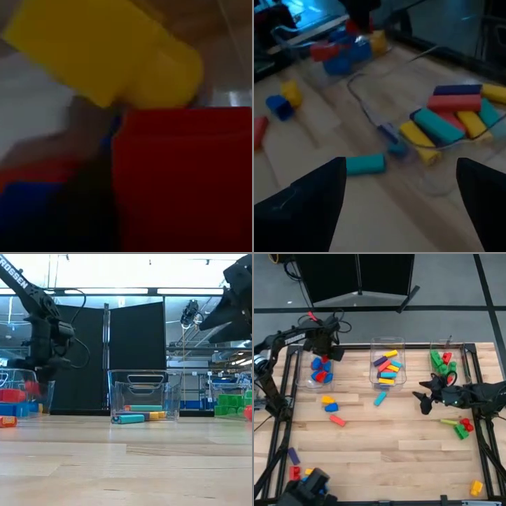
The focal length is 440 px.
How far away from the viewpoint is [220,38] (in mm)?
156

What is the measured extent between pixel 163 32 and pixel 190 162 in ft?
0.186

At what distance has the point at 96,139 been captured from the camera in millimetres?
177

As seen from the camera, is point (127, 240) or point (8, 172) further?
point (8, 172)

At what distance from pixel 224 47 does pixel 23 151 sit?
0.091 meters

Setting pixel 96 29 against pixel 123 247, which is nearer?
pixel 123 247

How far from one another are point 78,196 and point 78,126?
0.098 meters

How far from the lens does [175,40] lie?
0.132 metres

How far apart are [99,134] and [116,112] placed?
0.012 m

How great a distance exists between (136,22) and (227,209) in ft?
0.204

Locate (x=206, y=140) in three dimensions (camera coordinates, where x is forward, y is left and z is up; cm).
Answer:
(7.9, -1.5, -0.3)

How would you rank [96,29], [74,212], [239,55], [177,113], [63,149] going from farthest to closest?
[63,149] → [239,55] → [96,29] → [177,113] → [74,212]

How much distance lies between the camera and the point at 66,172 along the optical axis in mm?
166

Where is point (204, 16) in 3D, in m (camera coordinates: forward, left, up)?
(0.154, -0.028, 0.039)

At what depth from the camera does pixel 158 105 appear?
0.436 ft

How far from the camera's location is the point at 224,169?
8.0cm

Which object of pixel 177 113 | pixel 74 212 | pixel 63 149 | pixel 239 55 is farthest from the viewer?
pixel 63 149

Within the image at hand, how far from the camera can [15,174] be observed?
0.584ft

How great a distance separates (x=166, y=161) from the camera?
0.081 metres

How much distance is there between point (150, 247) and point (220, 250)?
0.013 meters

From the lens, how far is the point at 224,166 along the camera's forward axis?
8.0 centimetres

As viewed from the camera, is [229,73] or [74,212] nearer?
[74,212]

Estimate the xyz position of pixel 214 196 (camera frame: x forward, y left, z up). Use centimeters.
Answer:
(8.1, -1.7, -1.3)
